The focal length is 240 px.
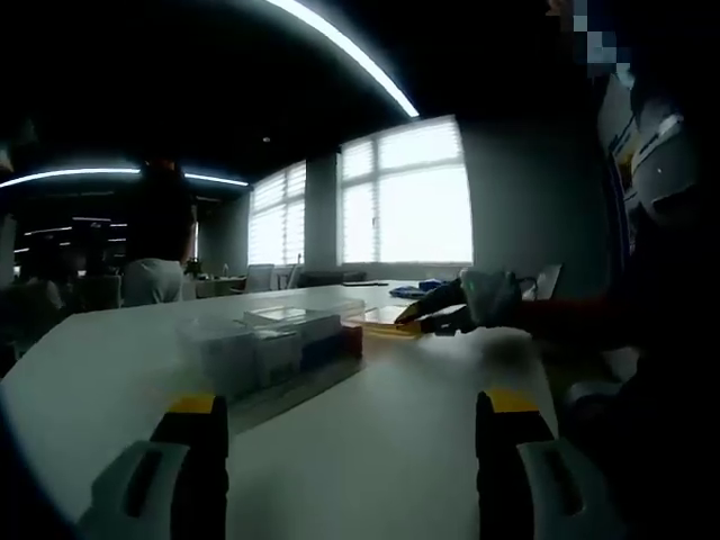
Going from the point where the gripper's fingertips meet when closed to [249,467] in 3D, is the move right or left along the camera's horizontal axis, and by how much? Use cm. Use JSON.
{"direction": "left", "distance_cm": 6.9}

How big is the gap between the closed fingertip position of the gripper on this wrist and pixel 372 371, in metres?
0.17

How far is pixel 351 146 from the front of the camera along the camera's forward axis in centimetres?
283.5

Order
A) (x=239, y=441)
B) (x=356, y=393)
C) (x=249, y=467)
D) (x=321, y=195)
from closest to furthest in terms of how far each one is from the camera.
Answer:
1. (x=249, y=467)
2. (x=239, y=441)
3. (x=356, y=393)
4. (x=321, y=195)

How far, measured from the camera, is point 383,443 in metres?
0.15

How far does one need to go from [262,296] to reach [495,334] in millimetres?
957

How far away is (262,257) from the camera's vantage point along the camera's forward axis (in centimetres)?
413.7

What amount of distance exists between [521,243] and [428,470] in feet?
7.70

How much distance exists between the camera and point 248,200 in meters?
4.36

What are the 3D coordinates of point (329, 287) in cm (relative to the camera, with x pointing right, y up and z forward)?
(-16.5, -1.9, 143.5)

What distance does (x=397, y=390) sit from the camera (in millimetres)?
230

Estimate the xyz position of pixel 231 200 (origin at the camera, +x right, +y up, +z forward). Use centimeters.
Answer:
(-295.7, 197.4, 481.1)

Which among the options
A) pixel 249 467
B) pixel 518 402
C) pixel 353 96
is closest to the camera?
pixel 518 402

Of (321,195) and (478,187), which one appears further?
(321,195)

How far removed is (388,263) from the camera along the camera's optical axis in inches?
105.38

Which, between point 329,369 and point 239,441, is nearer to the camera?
point 239,441

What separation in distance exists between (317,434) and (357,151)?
3230 mm

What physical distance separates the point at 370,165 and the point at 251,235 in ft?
9.42

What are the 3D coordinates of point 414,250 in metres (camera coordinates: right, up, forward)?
(0.630, 0.368, 2.502)

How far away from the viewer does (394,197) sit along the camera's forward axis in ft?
8.47

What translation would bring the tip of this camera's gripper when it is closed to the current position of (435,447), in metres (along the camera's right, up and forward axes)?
(0.061, -0.069, 0.013)

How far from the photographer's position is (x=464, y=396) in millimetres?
203

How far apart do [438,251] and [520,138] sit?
5.143 feet

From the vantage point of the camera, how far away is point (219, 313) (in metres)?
0.63

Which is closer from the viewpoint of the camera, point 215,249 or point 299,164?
point 299,164

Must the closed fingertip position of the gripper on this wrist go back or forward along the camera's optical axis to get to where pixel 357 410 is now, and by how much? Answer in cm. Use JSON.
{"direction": "forward", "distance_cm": 7.3}

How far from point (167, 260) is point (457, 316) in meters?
1.41
